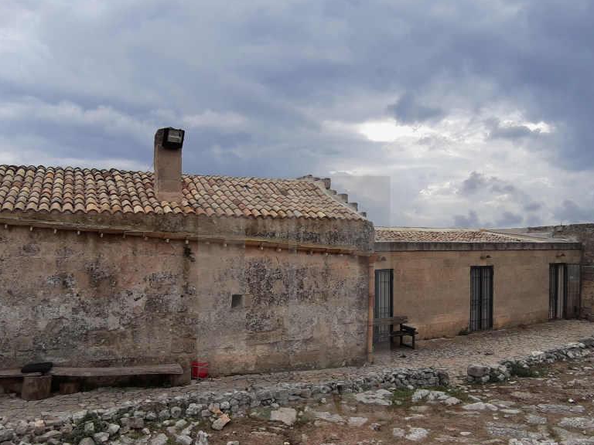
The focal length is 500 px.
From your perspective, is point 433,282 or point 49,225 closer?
point 49,225

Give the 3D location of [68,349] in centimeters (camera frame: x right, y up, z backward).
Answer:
(-393, -219, -835)

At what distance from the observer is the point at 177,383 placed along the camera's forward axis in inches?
340

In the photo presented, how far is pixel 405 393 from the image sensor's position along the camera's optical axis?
8736 mm

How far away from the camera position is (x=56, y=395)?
311 inches

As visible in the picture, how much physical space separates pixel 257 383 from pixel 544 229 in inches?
636

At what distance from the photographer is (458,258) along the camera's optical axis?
14.8 metres

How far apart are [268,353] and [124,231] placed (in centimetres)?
362

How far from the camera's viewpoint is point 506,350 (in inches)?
490

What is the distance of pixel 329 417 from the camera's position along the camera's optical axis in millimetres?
7453

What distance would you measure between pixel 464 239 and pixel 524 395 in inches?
358

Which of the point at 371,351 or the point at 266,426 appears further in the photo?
the point at 371,351

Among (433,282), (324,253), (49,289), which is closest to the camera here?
(49,289)

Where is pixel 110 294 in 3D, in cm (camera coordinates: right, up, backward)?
(-328, -128, -861)

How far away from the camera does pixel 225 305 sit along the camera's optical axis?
932cm

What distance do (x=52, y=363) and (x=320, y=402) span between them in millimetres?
4499

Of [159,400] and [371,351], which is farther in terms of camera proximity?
[371,351]

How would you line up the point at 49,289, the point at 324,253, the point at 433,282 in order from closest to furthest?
the point at 49,289 < the point at 324,253 < the point at 433,282

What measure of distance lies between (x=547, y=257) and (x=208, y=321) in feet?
43.9

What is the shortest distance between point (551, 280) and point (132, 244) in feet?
49.5

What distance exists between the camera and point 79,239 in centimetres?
847

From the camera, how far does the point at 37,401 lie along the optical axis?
7.63m

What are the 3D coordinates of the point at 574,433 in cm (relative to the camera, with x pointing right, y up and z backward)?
(388, -297, -675)
